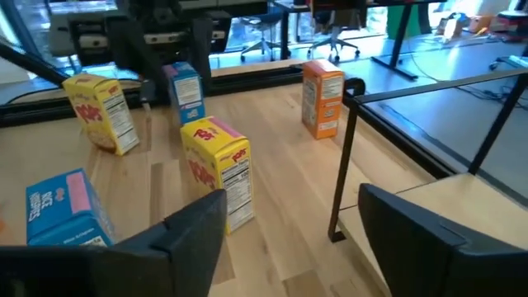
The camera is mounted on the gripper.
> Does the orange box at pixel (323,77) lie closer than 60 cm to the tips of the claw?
yep
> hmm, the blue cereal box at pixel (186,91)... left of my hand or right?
left
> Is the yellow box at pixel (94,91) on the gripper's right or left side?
left
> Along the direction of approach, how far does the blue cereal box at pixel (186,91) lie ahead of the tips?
34.2 cm
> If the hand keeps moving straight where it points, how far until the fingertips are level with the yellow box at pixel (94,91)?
29.4 cm
